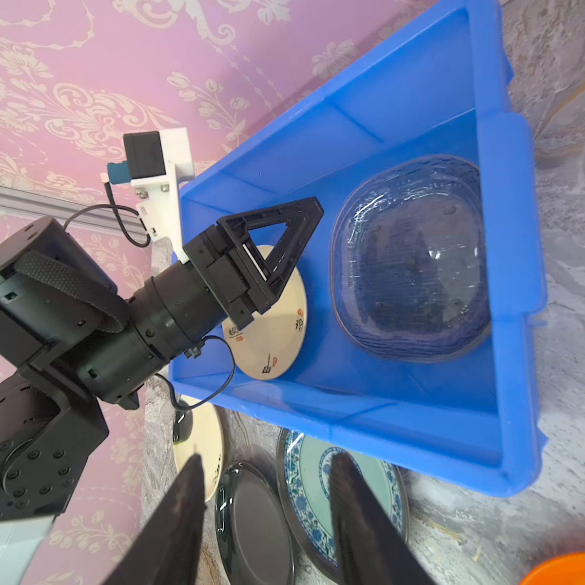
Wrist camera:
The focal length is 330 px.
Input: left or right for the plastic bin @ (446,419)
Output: Easy: right.
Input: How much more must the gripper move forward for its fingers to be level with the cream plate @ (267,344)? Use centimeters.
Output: Roughly 27.2 cm.
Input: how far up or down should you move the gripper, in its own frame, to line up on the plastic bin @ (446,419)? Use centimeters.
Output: It's 8.8 cm down in the gripper's frame.
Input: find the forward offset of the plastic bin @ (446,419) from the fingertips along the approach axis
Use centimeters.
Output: Something like 10.2 cm.
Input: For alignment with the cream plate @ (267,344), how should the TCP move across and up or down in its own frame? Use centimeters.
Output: Shift 0.4 cm right and 15.3 cm down.
